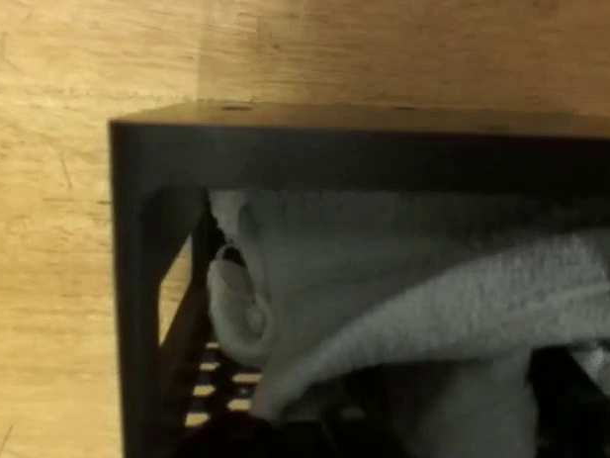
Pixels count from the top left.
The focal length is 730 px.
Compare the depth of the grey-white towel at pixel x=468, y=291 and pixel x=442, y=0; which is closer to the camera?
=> The grey-white towel at pixel x=468, y=291
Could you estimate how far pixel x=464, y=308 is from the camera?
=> 14.7 centimetres
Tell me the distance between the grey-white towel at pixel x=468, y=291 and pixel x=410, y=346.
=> 1.6 centimetres
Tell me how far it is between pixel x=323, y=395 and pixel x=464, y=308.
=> 3.4 centimetres
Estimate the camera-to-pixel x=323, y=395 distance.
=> 14.7 centimetres
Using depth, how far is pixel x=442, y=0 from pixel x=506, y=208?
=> 11.4 centimetres
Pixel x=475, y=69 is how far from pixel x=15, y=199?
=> 16.2 centimetres
